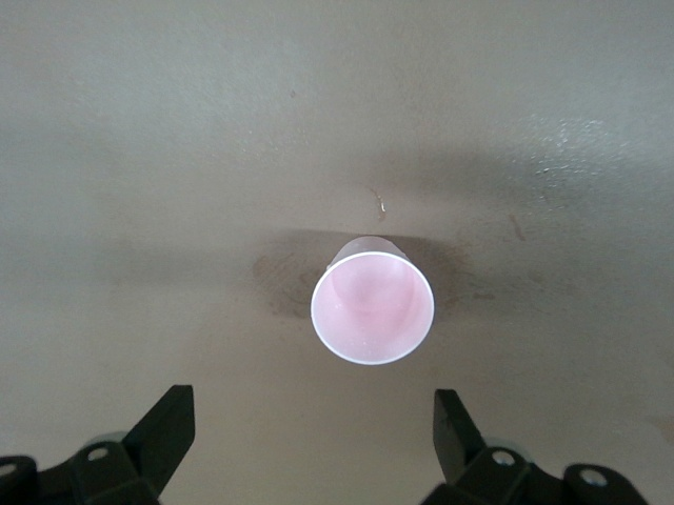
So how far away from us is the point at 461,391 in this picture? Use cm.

~36.7 centimetres

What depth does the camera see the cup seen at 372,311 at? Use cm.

~33.6 centimetres

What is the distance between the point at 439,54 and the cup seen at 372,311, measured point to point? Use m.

~0.200 metres

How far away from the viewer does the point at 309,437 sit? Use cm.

~38.9 centimetres

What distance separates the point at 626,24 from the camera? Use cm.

~27.6 centimetres

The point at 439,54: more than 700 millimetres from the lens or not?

no

